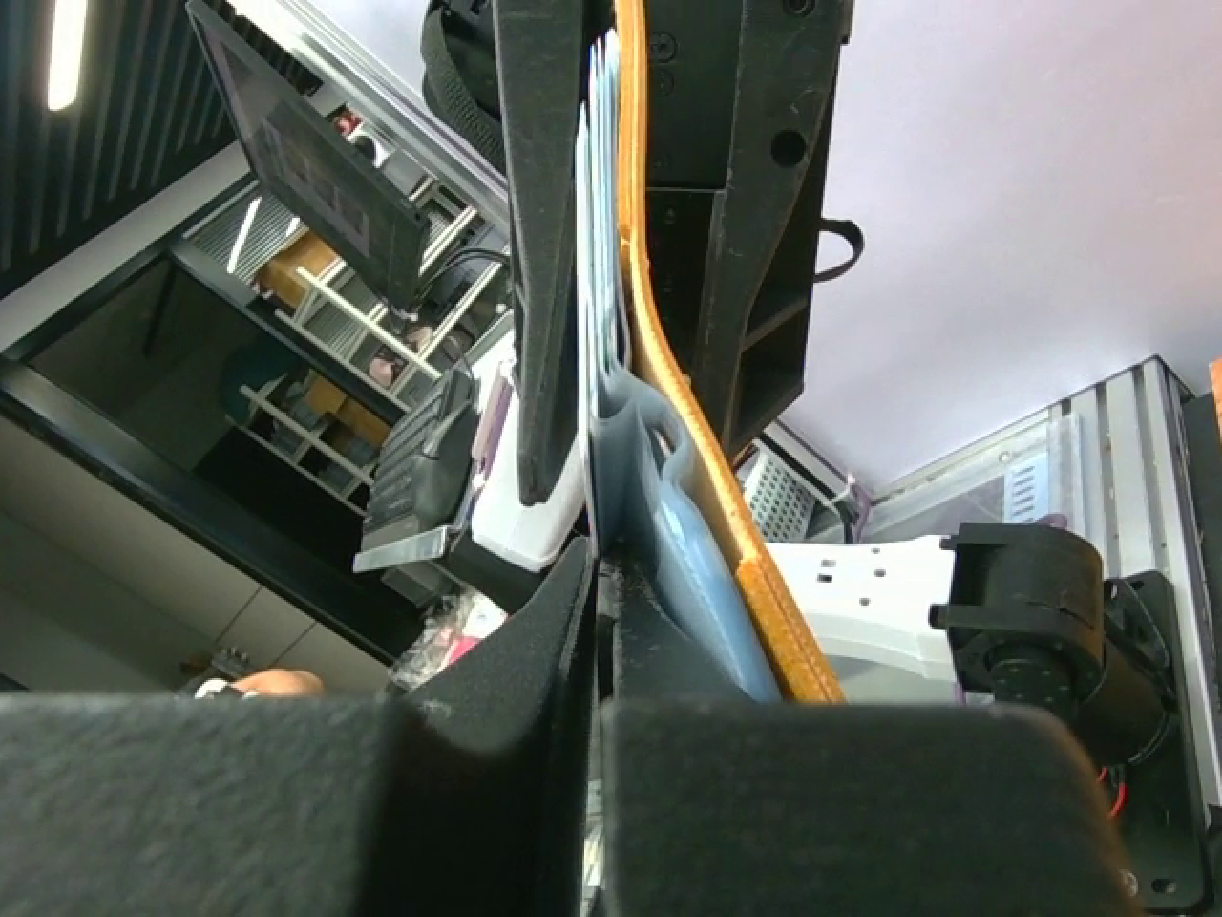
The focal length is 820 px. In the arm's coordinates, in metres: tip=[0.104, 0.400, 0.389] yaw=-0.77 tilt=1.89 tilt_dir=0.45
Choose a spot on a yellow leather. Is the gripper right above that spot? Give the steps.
Yellow leather: at (799, 663)
Spot straight below the gripper: below the image
Gap right in the image ≈ 0.029 m
Gap up in the image ≈ -0.051 m (measured in the arm's xy plane; from this camera angle, the point appears above the landing spot)
Image right, in the arm's axes = (cos(yaw), sin(yaw)) = (cos(-0.77), sin(-0.77)) = (0.718, -0.696)
Image up, in the arm's axes = (-sin(yaw), cos(yaw)) = (0.696, 0.718)
Move = gap right × image right + gap up × image up = 0.029 × (0.718, -0.696) + (-0.051) × (0.696, 0.718) = (-0.015, -0.057) m
Target = tip + move = (0.104, 0.400) + (-0.015, -0.057) = (0.089, 0.343) m
Distance to move = √((-0.015)² + (-0.057)²) = 0.059 m
Lined up (within 0.02 m)? 0.059 ≥ 0.02, so no
